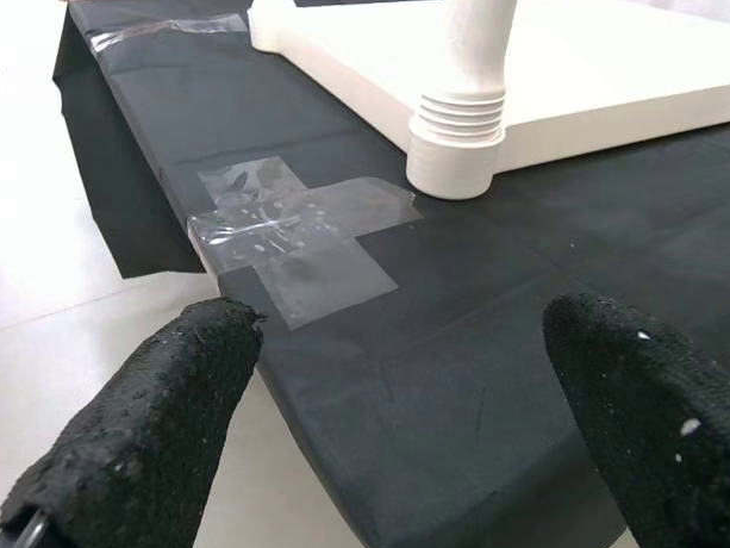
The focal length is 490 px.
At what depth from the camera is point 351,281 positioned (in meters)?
0.23

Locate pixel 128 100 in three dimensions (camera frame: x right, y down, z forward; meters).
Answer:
(-0.198, -0.145, 0.401)

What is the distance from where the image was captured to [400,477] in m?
0.15

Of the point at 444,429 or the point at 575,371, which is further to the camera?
the point at 444,429

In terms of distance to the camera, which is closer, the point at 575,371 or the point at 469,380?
the point at 575,371

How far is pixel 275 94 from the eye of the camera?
1.378 feet

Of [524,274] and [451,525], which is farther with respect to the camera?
[524,274]

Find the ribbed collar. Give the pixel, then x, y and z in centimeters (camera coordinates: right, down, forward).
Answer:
(457, 116), at (5.0, -8.4, 25.9)

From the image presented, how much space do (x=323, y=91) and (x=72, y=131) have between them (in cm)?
58.8

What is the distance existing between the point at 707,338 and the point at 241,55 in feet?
1.58

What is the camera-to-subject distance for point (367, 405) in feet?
0.57

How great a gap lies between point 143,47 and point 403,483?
0.53m

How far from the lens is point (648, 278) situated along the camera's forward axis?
244mm

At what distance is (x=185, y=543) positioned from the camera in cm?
7.1

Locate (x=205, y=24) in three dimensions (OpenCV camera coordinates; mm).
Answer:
(-196, -306, 589)

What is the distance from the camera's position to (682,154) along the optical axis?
36.5cm

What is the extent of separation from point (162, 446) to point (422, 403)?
4.98 inches

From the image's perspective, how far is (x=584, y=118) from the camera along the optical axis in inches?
12.51
